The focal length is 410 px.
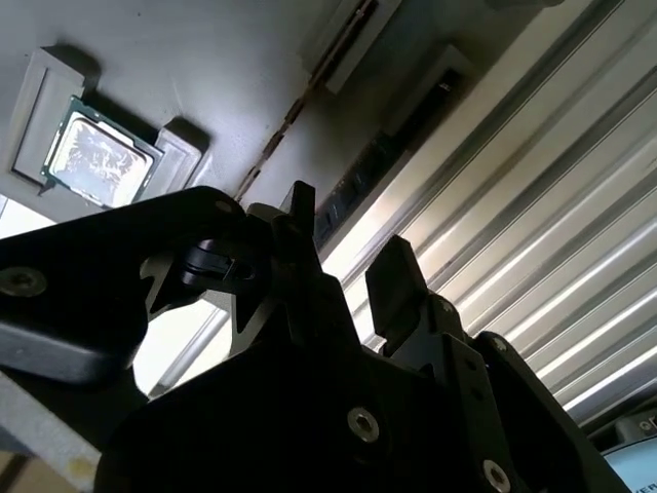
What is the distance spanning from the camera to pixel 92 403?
6.3 cm

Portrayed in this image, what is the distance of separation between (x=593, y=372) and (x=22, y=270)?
28.8 centimetres

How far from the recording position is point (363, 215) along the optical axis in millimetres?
190

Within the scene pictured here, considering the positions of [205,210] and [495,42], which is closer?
[205,210]

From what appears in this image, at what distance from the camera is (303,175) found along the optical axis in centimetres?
17.4

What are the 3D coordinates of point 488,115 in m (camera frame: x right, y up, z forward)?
(0.067, 0.055, 0.169)

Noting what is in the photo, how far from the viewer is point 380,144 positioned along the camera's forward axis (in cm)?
16.1

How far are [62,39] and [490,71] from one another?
0.162 meters

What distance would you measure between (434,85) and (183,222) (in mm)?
97

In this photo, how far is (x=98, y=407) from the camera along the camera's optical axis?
63 mm

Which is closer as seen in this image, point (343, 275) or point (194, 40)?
point (194, 40)

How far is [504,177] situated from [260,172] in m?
0.109

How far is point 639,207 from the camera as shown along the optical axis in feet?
0.631

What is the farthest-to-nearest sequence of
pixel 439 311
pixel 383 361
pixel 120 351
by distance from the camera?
pixel 439 311 → pixel 383 361 → pixel 120 351

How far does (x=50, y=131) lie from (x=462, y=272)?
192mm

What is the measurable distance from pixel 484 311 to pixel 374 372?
6.32 inches

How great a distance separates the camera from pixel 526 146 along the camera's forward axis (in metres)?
0.176

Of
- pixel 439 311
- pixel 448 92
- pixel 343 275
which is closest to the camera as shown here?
pixel 439 311

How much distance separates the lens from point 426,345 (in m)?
0.101

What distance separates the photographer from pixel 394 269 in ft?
0.444

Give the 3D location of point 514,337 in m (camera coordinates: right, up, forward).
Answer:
(0.107, -0.052, 0.231)

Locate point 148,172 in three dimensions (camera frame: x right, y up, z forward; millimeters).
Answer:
(-71, 29, 161)

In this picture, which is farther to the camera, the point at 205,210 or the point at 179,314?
the point at 179,314
